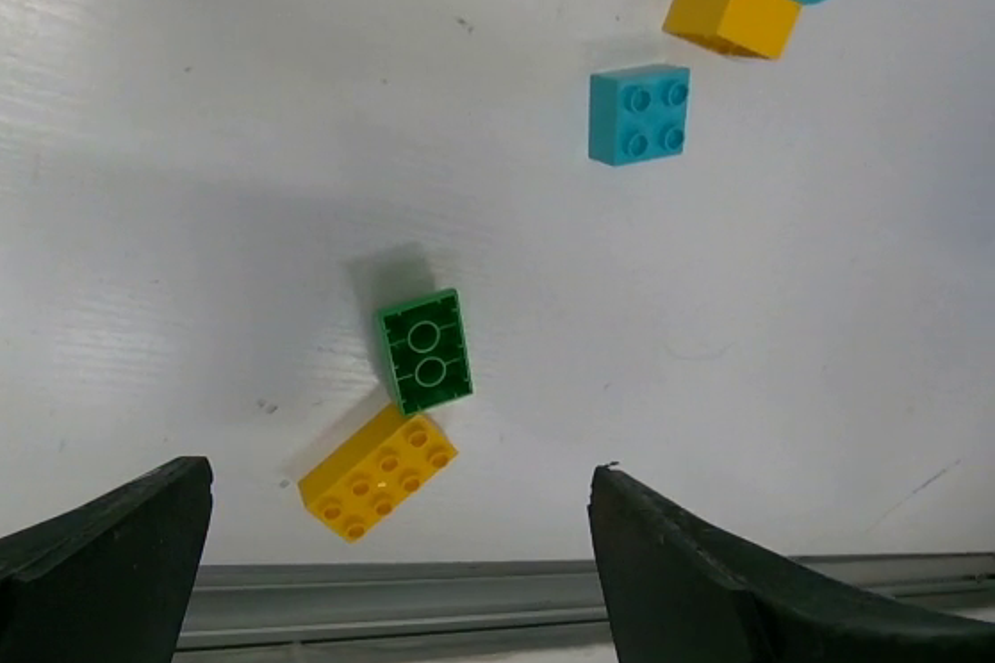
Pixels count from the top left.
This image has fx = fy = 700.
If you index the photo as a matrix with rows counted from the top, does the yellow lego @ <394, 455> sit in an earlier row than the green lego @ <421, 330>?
no
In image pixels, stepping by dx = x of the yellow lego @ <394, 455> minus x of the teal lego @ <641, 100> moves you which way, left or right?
left
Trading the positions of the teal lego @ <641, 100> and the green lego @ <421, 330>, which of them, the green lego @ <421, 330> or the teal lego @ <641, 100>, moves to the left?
the teal lego
